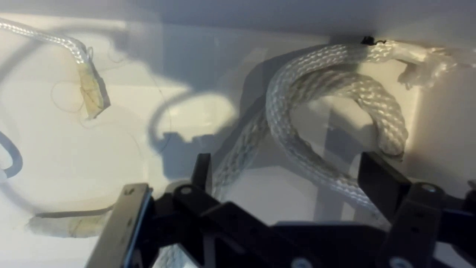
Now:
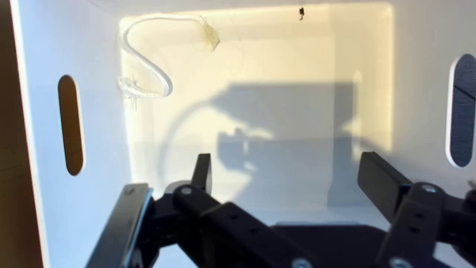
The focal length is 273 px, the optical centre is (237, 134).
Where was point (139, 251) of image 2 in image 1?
on the gripper
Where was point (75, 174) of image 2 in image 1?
out of view
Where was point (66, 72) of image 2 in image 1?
out of view
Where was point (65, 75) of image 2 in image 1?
out of view
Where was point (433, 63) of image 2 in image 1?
out of view
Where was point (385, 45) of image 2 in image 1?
[404, 104]
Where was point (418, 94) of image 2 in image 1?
hidden
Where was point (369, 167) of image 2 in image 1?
on the gripper
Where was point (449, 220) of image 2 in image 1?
on the gripper
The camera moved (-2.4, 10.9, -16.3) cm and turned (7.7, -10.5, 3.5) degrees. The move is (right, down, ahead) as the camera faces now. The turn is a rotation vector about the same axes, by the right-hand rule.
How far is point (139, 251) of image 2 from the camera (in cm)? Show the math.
Match in image 1: it moves with the camera, so can't triangulate
Depth ≈ 8.6 cm
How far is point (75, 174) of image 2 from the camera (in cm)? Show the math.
Match in image 1: out of view, so can't triangulate
Depth ≈ 27.1 cm
